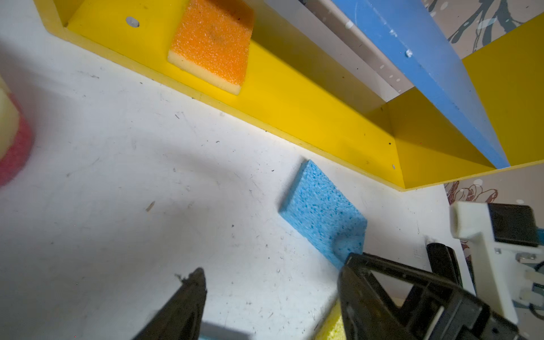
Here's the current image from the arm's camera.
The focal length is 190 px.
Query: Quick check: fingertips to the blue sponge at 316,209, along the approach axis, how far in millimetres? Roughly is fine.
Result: I'd say 112 millimeters.
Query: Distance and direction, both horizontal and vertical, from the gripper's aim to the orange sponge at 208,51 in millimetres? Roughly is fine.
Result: 56 millimeters to the left and 97 millimeters up should do it.
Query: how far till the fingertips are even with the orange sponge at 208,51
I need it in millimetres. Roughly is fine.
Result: About 144 millimeters, forward only.
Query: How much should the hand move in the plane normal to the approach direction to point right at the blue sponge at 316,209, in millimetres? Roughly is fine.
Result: The alignment correction needed for the blue sponge at 316,209 in the gripper frame is 54 millimeters to the right and 51 millimeters down.
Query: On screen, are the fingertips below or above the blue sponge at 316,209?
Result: In the photo, the fingertips are below the blue sponge at 316,209.
